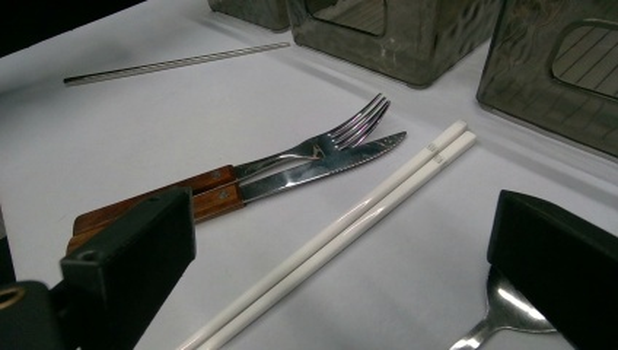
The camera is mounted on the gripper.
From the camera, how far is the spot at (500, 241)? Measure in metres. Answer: 0.084 metres.
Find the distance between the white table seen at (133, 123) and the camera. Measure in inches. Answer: 10.5 inches.
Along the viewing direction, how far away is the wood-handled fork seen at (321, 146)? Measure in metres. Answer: 0.200 metres.
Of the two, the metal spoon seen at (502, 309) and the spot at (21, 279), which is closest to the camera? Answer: The metal spoon seen at (502, 309).
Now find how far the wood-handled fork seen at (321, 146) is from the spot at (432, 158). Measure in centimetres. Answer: 6.6 centimetres.
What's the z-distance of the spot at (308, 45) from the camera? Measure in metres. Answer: 0.293 metres.
